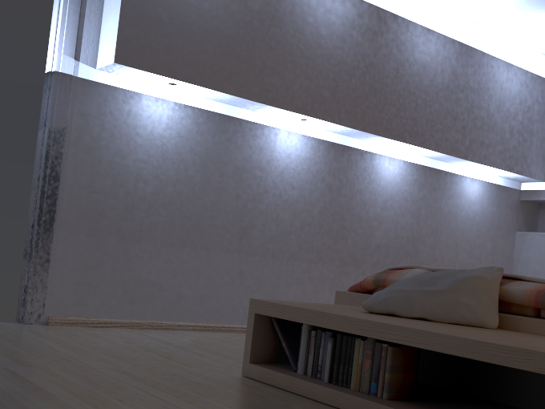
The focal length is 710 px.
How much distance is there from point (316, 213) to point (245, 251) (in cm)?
62

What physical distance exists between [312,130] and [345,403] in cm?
270

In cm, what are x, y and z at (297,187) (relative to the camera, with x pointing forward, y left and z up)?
(465, -16, 11)

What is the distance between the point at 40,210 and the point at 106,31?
39.4 inches

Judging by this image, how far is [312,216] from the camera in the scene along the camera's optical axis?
15.5 ft

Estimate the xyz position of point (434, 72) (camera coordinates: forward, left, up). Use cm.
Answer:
(511, -115, 93)

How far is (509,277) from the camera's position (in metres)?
2.88

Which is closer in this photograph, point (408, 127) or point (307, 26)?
point (307, 26)

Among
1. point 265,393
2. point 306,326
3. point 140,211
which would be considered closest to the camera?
point 265,393

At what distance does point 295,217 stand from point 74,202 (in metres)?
1.50

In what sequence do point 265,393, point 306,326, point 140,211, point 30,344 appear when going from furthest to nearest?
point 140,211 > point 30,344 > point 306,326 > point 265,393

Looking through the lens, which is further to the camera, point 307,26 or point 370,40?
point 370,40

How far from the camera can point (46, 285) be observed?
11.9 ft

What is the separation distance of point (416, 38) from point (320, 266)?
67.5 inches

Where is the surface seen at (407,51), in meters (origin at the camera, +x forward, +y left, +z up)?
(4.94, -0.92, 1.04)

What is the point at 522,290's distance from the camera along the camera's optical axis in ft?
8.72

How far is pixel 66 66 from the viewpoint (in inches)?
146

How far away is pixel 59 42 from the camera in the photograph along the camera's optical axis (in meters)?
3.70

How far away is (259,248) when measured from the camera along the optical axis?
4.46 metres

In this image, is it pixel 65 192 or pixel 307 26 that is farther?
pixel 307 26

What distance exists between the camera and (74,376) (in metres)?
2.34

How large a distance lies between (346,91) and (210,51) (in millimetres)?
1031

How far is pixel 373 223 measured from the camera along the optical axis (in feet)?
16.6
